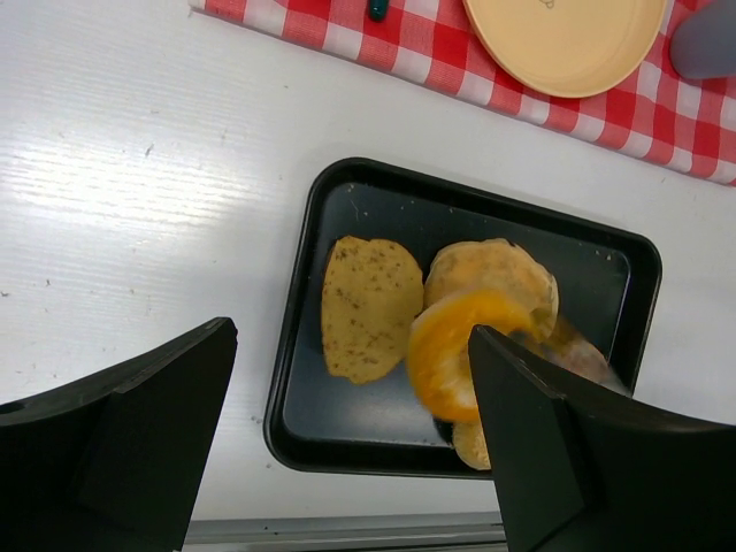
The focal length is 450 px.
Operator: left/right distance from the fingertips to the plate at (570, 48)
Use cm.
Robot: About 17.5 cm right, I think.
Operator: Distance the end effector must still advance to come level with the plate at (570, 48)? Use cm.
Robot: The plate at (570, 48): 31.1 cm.
